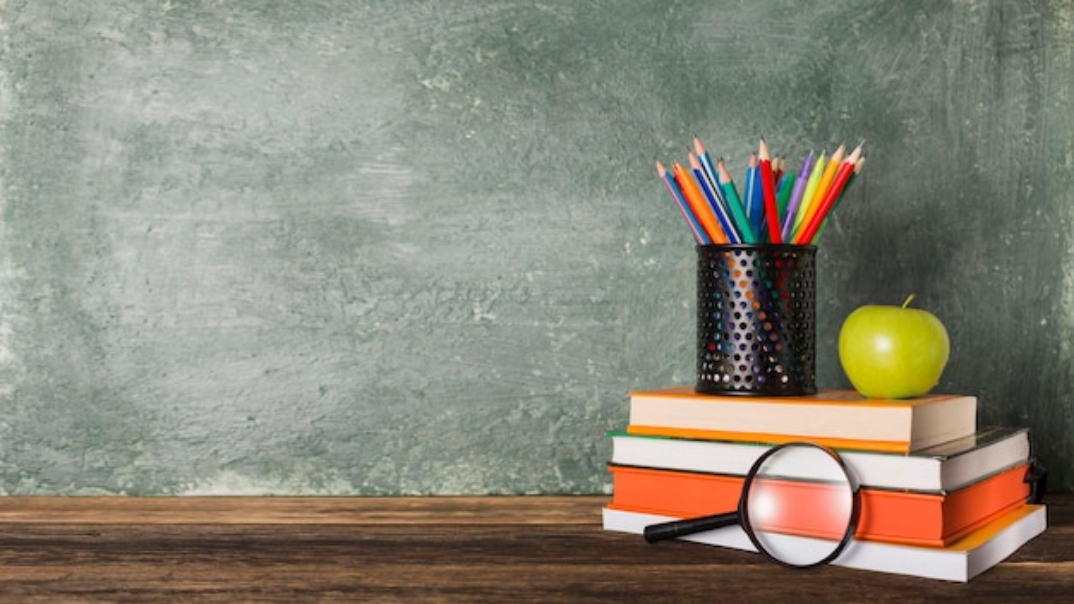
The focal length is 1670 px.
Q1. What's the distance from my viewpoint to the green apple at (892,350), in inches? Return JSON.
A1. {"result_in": 44.0}

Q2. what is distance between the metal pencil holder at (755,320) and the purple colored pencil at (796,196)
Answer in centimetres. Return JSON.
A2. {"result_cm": 9.2}

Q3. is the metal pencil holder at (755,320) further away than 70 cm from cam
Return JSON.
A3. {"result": true}

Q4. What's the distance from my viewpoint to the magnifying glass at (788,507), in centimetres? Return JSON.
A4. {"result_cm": 107.1}

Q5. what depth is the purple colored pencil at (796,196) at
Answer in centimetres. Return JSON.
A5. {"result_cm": 116.7}

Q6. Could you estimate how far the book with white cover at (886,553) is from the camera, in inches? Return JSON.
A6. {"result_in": 40.7}

